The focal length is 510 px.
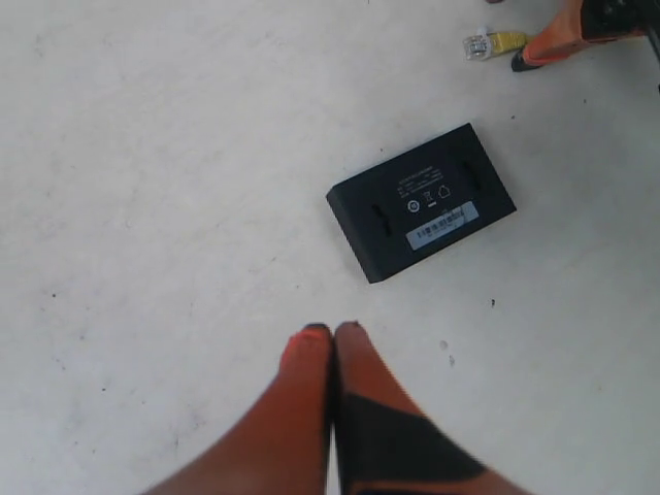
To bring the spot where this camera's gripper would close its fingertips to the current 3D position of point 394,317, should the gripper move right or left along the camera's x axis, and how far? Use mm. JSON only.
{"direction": "right", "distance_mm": 33}

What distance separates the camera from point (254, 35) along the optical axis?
0.278 m

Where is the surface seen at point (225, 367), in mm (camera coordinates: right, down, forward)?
(-50, 69, 245)

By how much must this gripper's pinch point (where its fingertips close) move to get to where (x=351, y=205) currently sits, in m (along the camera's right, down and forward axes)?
(0.010, -0.041, 0.128)

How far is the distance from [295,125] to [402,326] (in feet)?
0.396

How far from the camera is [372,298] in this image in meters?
0.264

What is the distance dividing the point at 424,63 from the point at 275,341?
17.6 centimetres

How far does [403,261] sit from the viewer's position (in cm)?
24.7

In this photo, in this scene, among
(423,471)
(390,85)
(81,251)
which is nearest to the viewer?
(423,471)

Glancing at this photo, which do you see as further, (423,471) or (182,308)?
(182,308)

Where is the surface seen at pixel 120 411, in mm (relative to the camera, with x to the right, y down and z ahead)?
(-95, 86, 234)

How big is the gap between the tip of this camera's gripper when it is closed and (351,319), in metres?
0.142

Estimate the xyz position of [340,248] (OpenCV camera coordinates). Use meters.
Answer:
(0.007, 0.012, 0.265)

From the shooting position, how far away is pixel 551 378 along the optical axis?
0.899ft

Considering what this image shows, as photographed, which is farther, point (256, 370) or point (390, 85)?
point (390, 85)

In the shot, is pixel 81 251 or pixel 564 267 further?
pixel 564 267

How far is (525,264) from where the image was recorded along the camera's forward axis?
11.13 inches

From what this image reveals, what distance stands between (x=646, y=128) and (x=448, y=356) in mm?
189

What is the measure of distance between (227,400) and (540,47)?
0.783 ft

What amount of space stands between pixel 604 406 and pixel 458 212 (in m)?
0.135

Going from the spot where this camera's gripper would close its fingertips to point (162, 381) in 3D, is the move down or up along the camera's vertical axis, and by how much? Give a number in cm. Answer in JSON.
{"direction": "down", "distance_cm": 4.1}

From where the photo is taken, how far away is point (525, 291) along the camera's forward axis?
280 mm

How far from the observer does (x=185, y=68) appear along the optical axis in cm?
26.7

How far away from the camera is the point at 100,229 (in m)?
0.246

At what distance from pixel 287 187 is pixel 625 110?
8.40 inches

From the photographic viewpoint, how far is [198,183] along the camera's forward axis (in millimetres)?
258

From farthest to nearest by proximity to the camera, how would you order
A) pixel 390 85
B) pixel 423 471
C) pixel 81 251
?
pixel 390 85, pixel 81 251, pixel 423 471
